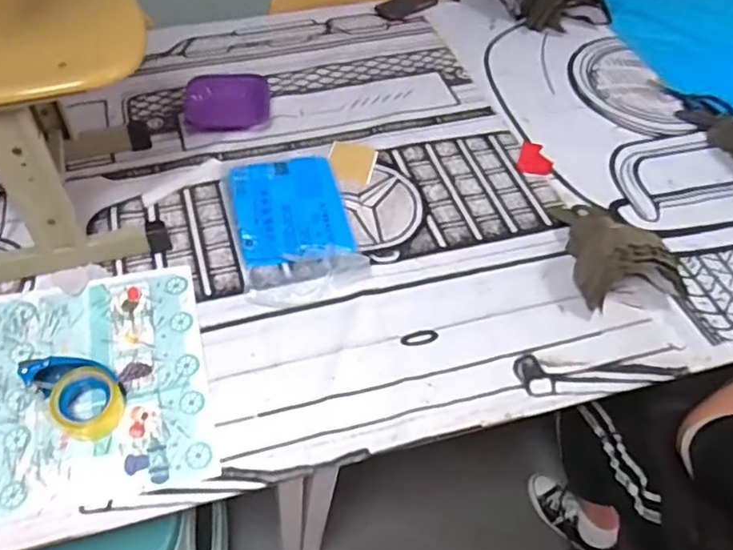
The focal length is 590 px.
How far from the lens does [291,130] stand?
1.368 m

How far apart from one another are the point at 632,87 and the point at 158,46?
4.033ft

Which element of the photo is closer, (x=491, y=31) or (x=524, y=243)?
(x=524, y=243)

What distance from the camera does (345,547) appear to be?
1511 mm

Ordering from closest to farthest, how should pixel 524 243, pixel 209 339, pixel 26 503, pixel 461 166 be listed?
pixel 26 503 < pixel 209 339 < pixel 524 243 < pixel 461 166

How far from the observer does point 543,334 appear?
3.513 feet

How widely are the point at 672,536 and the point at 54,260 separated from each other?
3.902 ft

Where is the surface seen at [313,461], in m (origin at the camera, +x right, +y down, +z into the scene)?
(-0.081, 0.277, 0.880)

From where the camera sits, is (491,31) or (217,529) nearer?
(217,529)

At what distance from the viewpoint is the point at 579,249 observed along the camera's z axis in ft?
3.826

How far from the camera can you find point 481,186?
1295mm

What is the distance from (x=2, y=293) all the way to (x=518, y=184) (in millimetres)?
1066

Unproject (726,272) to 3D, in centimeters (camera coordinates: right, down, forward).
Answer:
(66.5, -0.4, 120.1)

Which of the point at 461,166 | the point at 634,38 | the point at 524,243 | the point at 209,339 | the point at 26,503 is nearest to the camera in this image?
the point at 26,503

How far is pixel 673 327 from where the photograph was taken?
1111 millimetres

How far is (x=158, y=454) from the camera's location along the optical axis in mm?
875

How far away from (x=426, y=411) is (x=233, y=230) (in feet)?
1.668

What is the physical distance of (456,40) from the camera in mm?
1633

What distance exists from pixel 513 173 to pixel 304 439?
755 millimetres

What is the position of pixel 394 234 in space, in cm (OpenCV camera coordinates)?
(5.1, -7.9, 118.7)

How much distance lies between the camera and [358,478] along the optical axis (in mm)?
1521

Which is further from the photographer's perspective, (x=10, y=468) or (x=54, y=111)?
(x=54, y=111)

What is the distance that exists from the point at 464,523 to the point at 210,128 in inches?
46.51
